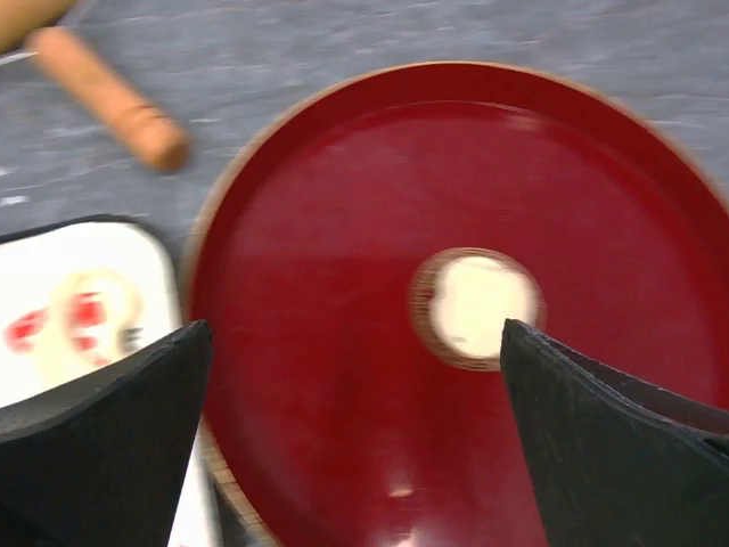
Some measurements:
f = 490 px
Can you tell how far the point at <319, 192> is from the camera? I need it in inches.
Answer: approximately 11.4 in
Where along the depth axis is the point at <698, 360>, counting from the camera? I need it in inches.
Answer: approximately 10.2 in
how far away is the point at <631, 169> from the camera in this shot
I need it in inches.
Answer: approximately 11.7 in
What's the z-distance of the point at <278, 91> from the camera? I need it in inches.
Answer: approximately 12.6 in
